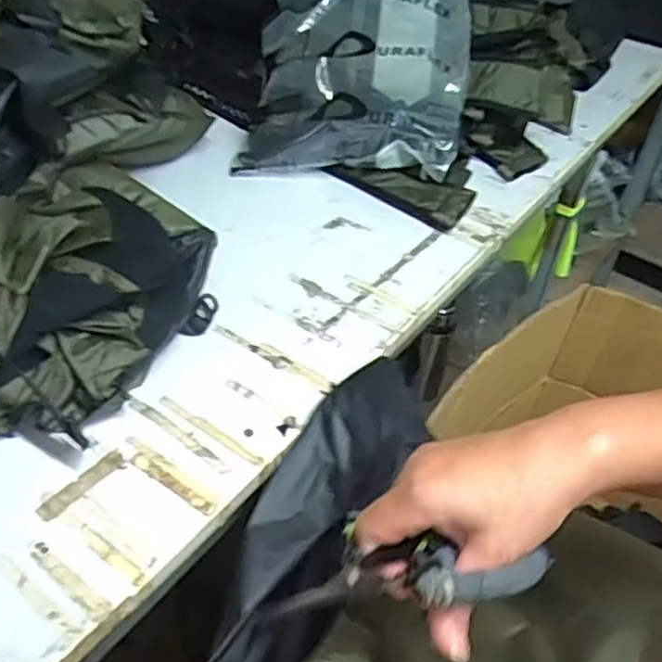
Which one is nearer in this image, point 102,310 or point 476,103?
point 102,310

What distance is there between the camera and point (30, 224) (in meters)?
0.550

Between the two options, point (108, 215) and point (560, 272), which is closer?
point (108, 215)

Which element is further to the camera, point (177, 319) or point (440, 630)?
point (177, 319)

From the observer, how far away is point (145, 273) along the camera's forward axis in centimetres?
54.0

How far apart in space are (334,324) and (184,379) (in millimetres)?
145

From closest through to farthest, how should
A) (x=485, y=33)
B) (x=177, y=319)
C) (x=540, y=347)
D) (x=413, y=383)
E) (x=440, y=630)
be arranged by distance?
1. (x=440, y=630)
2. (x=177, y=319)
3. (x=485, y=33)
4. (x=540, y=347)
5. (x=413, y=383)

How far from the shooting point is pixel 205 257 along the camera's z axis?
575mm

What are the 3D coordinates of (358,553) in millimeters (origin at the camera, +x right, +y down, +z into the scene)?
(14, 118, 375)

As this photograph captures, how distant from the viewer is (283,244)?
2.323ft

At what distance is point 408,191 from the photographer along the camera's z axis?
78.7cm

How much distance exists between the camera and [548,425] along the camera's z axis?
377mm

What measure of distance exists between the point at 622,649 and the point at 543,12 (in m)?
0.739

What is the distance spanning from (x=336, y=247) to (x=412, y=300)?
0.363ft

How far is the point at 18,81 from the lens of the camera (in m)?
0.460

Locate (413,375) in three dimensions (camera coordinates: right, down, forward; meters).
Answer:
(0.151, 0.082, 1.286)

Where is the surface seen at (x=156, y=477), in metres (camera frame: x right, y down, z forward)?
(-0.123, 0.102, 0.493)

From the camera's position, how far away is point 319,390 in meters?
0.565

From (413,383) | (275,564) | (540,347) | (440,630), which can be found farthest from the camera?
(413,383)

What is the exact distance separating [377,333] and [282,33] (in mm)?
441

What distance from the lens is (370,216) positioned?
758 mm

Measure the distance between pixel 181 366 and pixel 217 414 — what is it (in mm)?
56

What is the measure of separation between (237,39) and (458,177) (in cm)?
34.6
